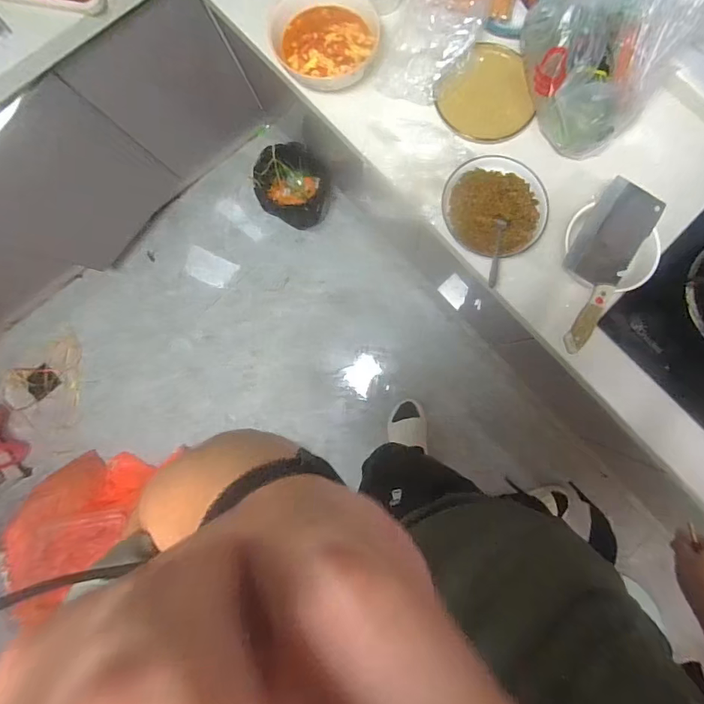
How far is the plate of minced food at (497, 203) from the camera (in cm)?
81.0
